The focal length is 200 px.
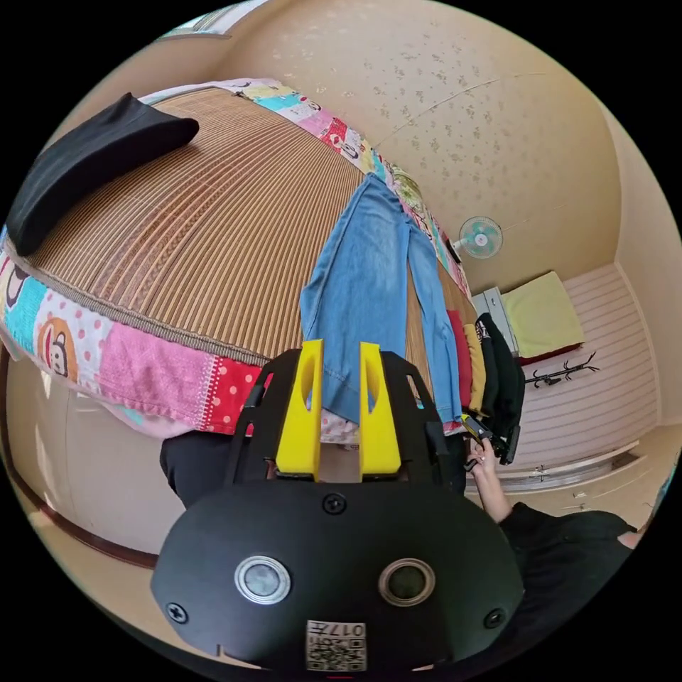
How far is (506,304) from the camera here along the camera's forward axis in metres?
2.226

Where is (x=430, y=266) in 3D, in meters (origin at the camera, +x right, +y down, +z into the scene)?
(0.400, -0.388, 0.842)

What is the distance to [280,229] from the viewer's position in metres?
0.321

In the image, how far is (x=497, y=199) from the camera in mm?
1219

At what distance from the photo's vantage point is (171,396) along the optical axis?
16.8 cm

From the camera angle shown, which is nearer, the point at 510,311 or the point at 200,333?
the point at 200,333

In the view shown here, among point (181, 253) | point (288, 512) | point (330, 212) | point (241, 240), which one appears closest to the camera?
point (288, 512)

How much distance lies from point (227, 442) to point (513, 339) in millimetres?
2898

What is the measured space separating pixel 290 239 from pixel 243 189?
15.2 cm

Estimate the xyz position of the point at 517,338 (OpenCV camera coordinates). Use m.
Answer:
(2.239, -0.149, 2.035)

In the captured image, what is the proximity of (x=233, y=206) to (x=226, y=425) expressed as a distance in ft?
1.148

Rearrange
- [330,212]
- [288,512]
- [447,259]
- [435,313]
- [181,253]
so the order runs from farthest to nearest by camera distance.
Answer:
[447,259], [435,313], [330,212], [181,253], [288,512]

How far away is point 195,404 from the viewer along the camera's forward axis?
183 millimetres

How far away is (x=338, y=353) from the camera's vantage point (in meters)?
0.334

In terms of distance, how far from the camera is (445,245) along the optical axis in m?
1.457

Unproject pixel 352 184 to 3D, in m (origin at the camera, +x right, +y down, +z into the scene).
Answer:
(0.028, -0.606, 0.589)

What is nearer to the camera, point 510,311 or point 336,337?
point 336,337

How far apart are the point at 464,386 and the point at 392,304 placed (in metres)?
0.455

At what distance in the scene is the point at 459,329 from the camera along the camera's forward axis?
748 mm

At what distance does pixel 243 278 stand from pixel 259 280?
0.082ft

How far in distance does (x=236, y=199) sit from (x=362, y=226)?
0.359 metres

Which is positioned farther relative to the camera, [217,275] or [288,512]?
[217,275]

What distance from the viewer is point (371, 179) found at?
0.685 meters
